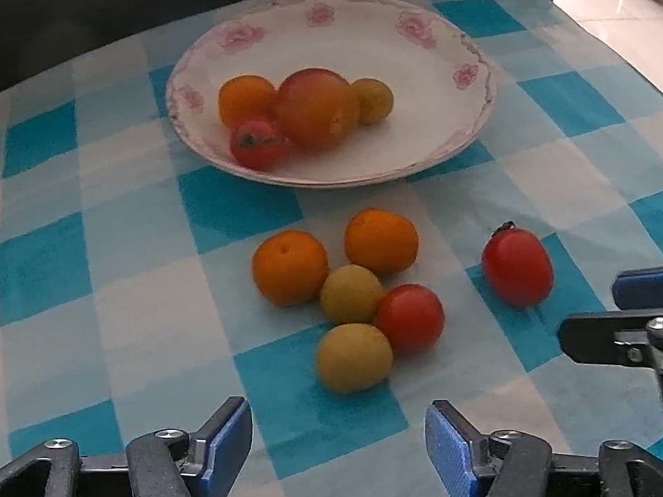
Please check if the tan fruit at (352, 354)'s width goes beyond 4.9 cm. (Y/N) N.
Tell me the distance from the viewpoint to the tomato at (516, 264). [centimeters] 21.0
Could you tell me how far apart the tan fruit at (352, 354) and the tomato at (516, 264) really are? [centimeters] 8.0
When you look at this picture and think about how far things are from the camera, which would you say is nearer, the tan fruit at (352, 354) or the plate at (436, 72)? tan fruit
